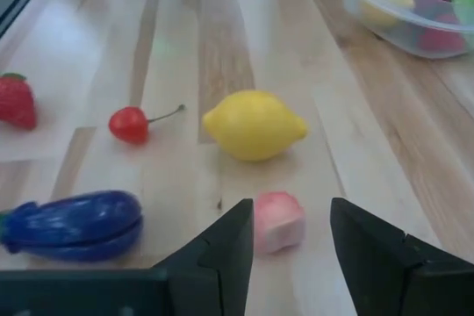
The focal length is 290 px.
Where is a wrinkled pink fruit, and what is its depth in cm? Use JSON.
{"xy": [279, 223], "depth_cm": 13.8}
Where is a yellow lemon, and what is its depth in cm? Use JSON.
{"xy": [254, 126], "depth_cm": 16.4}
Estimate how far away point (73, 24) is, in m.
0.287
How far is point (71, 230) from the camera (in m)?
0.129
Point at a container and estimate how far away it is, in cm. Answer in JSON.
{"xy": [437, 29], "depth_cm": 23.5}
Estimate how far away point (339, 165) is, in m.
0.190
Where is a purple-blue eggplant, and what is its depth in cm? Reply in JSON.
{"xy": [82, 228], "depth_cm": 12.9}
